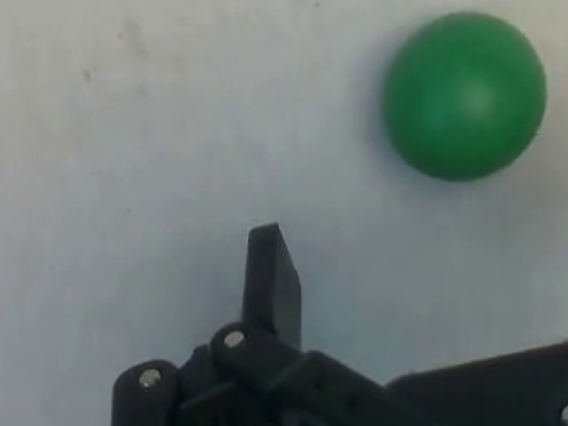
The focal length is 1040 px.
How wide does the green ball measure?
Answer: I'd say 4.4 centimeters.
